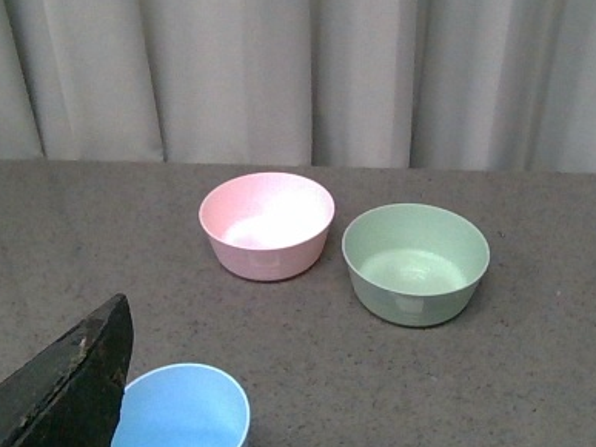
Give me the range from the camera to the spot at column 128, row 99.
The camera is 26.1 in from the spot at column 128, row 99.
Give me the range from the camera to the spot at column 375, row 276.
The camera is 20.9 in from the spot at column 375, row 276.
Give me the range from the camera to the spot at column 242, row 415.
The camera is 13.4 in from the spot at column 242, row 415.
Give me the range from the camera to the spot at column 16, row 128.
The camera is 27.5 in from the spot at column 16, row 128.
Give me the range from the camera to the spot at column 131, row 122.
The camera is 26.9 in from the spot at column 131, row 122.
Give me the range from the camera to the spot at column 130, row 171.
The camera is 27.4 in from the spot at column 130, row 171.
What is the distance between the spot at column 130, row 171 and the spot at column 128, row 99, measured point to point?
Best guess: 3.3 in.
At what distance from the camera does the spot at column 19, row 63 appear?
It's 26.3 in away.
